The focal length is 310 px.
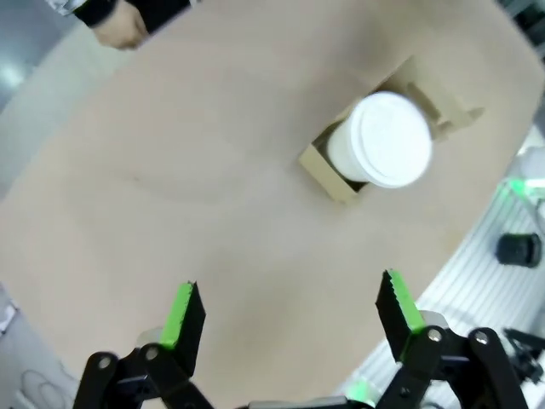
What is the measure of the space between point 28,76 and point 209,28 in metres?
1.60

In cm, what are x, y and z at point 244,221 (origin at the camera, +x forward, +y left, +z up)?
(43.0, 3.8, -1.8)

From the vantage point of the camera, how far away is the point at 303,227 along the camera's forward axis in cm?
43.6

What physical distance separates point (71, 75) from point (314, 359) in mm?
1684

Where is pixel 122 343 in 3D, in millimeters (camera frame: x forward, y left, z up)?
(403, 229, -206)

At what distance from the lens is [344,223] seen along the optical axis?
1.446 ft

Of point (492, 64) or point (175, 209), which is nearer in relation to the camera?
point (175, 209)

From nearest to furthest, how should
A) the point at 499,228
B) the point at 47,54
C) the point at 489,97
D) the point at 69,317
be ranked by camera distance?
1. the point at 69,317
2. the point at 489,97
3. the point at 499,228
4. the point at 47,54

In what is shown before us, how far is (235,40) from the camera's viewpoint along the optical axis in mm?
445

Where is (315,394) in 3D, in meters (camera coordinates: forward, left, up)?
(0.419, -0.067, -0.288)

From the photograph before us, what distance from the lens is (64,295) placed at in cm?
40.0

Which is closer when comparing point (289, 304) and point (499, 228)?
point (289, 304)

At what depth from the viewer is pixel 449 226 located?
0.46 metres

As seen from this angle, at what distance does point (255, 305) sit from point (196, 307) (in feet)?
1.02

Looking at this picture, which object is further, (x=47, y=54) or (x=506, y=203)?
(x=47, y=54)

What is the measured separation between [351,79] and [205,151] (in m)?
0.26

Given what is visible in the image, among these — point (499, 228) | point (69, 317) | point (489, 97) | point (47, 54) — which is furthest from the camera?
point (47, 54)

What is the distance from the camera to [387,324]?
0.391ft

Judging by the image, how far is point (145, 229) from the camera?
1.371 feet

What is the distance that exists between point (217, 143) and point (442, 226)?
0.38 metres

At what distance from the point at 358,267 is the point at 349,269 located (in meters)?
0.01

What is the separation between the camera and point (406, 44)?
471 mm

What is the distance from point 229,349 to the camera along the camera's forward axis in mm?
415
